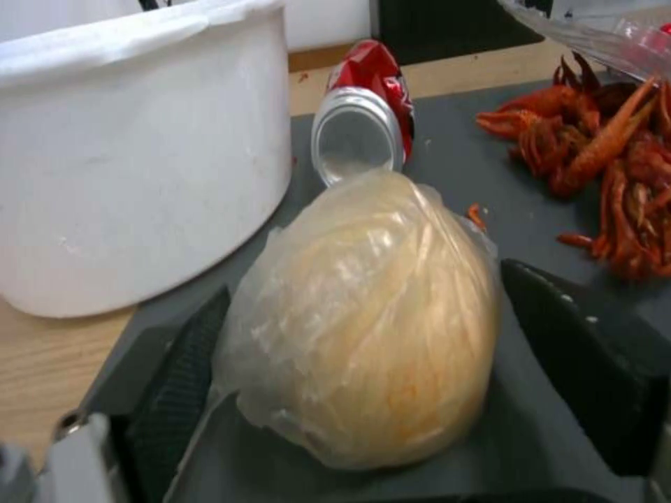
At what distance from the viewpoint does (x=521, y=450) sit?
0.363 feet

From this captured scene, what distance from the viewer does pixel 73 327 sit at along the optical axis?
180 mm

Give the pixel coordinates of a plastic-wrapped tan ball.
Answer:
[364, 322]

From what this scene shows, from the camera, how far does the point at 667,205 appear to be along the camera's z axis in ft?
0.473

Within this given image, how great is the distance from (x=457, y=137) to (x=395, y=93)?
72 mm

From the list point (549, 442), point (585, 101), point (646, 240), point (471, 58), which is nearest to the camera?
point (549, 442)

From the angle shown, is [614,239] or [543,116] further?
[543,116]

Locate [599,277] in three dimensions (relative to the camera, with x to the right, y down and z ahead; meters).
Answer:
(0.124, 0.008, 0.156)

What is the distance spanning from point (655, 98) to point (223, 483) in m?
0.232

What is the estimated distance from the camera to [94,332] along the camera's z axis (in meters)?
0.175

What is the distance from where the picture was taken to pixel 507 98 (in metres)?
0.325

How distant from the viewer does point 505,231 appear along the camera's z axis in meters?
0.187

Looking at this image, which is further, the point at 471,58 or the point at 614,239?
the point at 471,58

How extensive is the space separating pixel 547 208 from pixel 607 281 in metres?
0.051

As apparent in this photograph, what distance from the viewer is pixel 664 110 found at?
159 mm

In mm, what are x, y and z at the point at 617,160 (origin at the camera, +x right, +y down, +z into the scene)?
(144, -36, 170)

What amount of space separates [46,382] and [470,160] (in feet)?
0.887

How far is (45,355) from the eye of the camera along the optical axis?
0.555 feet
